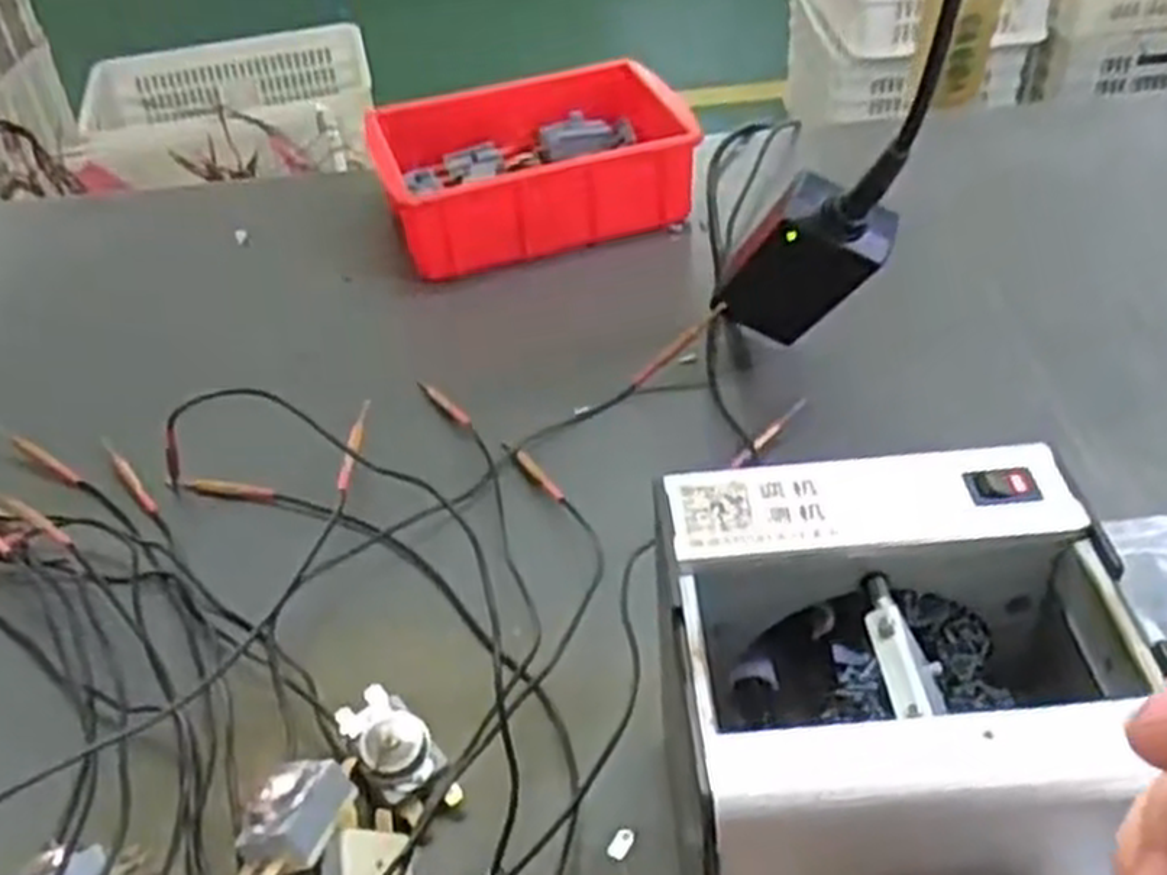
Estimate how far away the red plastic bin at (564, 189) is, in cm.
75.2
